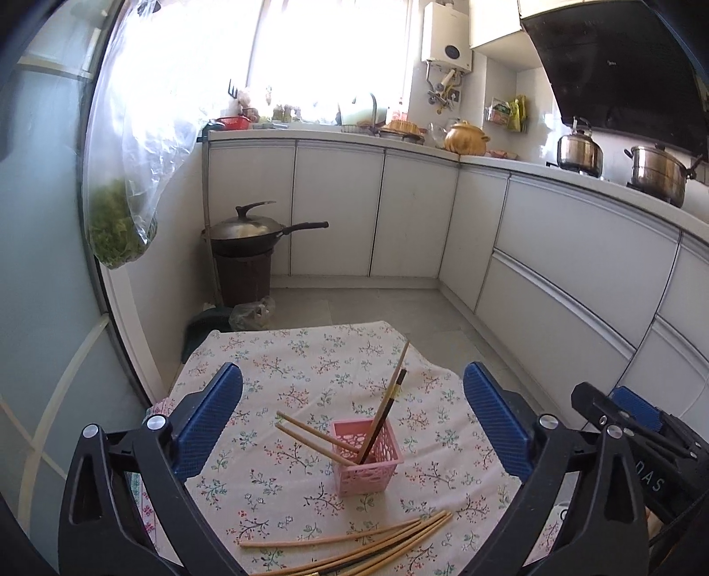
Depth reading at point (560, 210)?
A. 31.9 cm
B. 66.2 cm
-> B.
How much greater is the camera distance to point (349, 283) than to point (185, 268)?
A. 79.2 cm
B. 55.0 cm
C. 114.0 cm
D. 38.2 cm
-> B.
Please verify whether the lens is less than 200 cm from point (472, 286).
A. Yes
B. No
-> A.
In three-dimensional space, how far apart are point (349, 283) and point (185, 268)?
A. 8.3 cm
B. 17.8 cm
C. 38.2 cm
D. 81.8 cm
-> D.
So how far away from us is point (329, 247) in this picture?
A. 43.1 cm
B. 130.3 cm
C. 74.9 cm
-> B.
